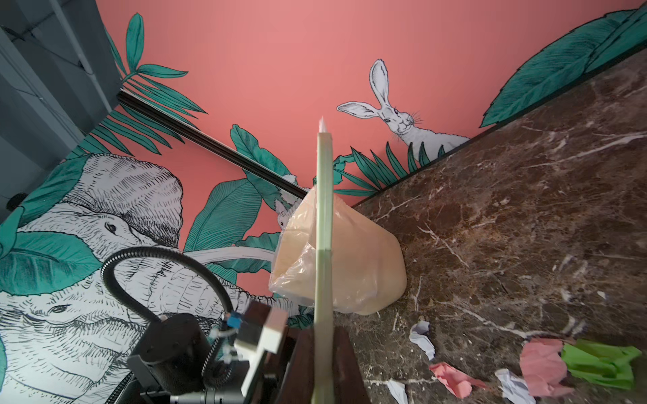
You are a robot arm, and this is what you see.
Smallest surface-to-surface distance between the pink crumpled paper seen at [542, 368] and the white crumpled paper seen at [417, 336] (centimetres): 14
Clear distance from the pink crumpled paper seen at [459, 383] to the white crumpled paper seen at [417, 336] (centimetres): 2
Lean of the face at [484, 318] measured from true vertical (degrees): 90
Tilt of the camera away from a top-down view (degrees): 73
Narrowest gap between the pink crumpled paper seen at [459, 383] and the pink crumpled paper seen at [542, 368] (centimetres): 6
